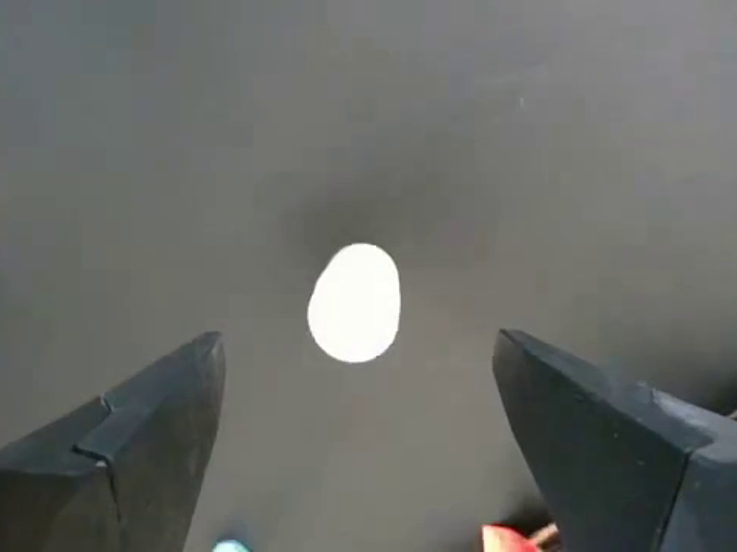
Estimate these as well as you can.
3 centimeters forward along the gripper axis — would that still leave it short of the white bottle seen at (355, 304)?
yes

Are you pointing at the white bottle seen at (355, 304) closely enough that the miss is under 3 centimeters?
yes

